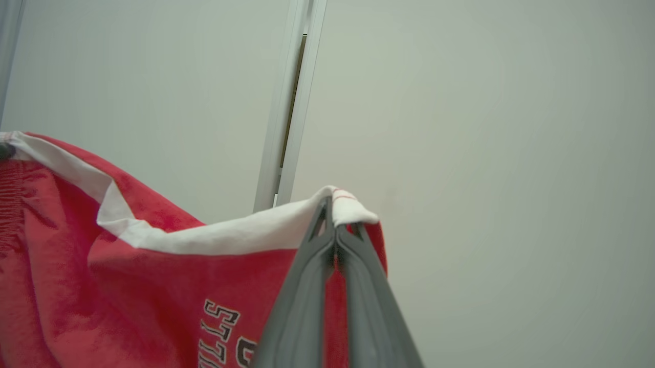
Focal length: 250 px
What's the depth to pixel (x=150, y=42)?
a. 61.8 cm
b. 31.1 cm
a.

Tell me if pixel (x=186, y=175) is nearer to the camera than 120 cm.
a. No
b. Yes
b.

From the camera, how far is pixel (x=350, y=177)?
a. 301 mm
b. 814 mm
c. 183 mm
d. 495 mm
d.

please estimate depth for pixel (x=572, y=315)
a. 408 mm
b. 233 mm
a.

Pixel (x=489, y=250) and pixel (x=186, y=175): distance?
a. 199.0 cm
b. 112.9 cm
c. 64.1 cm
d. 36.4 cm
c.

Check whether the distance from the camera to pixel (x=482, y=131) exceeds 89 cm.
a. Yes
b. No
b.

